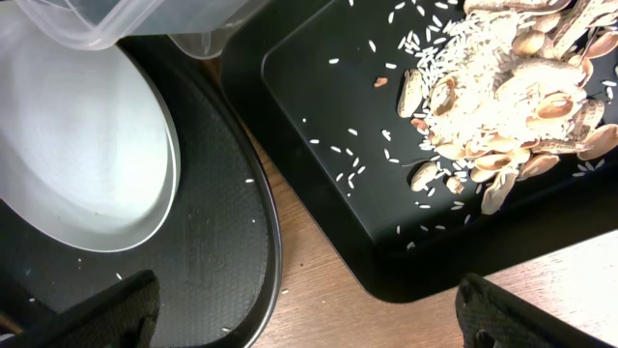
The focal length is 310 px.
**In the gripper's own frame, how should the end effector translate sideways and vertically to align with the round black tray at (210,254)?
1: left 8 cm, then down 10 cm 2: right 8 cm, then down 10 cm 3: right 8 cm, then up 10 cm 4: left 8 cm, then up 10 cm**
1

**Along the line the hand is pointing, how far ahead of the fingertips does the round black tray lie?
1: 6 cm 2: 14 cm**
2

